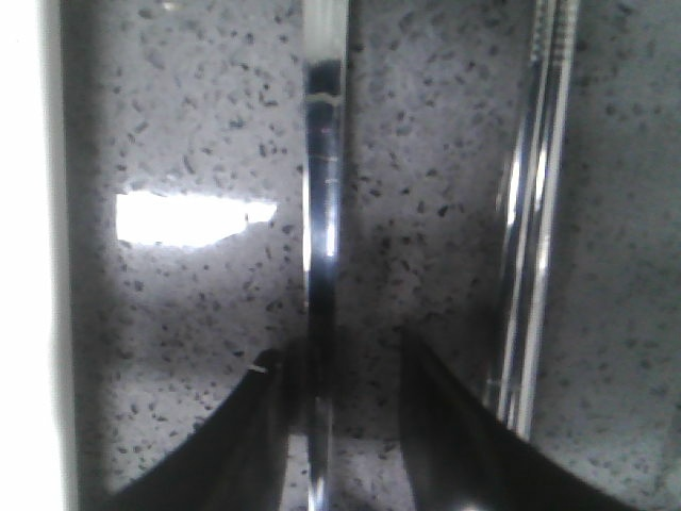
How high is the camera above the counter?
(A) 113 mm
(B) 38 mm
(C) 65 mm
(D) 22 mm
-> A
